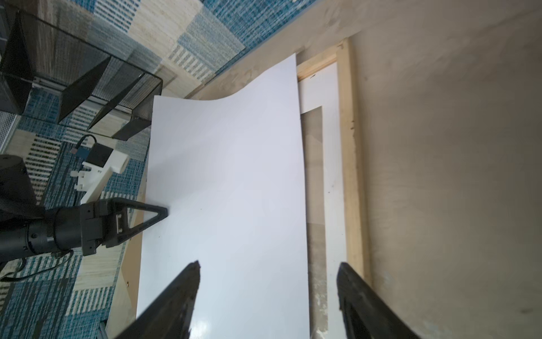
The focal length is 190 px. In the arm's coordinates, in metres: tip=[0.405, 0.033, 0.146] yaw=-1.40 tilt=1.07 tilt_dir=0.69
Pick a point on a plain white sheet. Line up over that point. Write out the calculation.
Plain white sheet: pixel (226, 174)
Spot straight below the gripper: (355, 263)
Gap right in the picture ≈ -0.180 m
Gap up in the picture ≈ 0.124 m
Picture right, in the arm's axes = (cos(yaw), sin(yaw)) = (cos(-1.40), sin(-1.40)) = (0.170, -0.985)
Picture up, in the arm's axes = (-sin(yaw), cos(yaw)) = (0.985, 0.170)
Move = gap right * picture right + gap up * picture up = -0.180 * (0.170, -0.985) + 0.124 * (0.985, 0.170) = (0.092, 0.198) m
Target = tip + move = (0.405, 0.033) + (0.092, 0.198) = (0.497, 0.231) m
Distance to move = sqrt(0.092^2 + 0.198^2) = 0.218 m
Lined up before the move (within 0.02 m)? 0.218 >= 0.02, so no
